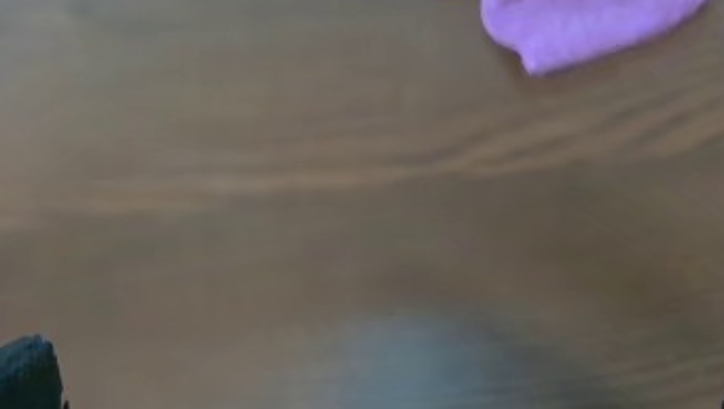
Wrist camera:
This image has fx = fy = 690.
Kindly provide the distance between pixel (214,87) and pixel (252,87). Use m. I'd say 0.028 m.
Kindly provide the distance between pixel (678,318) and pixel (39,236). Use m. I'd say 0.356 m.
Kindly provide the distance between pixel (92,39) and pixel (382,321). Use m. I'd say 0.354 m.
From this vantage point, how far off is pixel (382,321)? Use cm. It's roughly 35.0 cm from the lens.
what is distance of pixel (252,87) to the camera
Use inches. 18.9 in from the camera.
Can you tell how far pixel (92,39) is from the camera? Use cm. Roughly 54.6 cm.
